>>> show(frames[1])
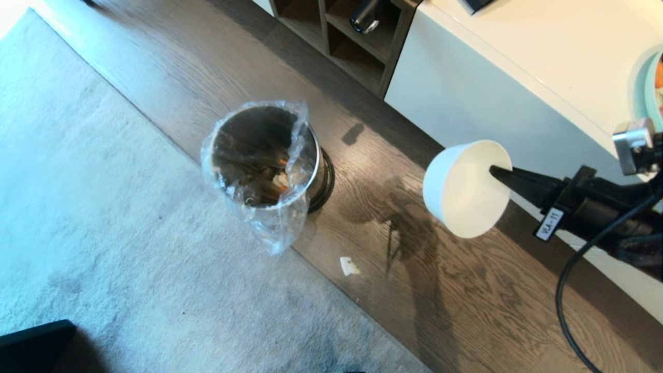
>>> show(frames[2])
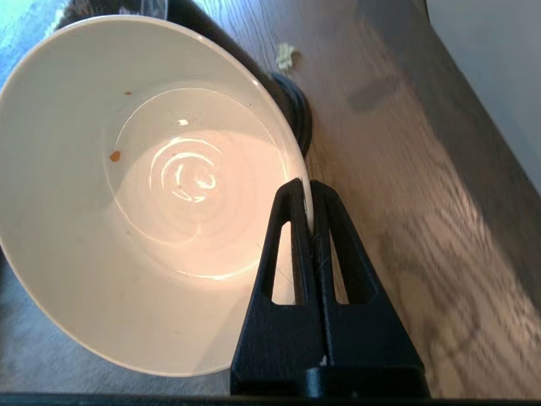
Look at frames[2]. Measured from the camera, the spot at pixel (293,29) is 26.3 inches away.
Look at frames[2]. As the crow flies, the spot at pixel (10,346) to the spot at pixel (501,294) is 39.2 inches.
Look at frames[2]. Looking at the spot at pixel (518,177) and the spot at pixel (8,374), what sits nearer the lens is the spot at pixel (518,177).
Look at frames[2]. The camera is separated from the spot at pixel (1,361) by 33.2 inches.
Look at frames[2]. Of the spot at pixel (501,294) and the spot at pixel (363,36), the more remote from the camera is the spot at pixel (363,36).
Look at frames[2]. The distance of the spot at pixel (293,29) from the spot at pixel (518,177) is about 17.7 inches.
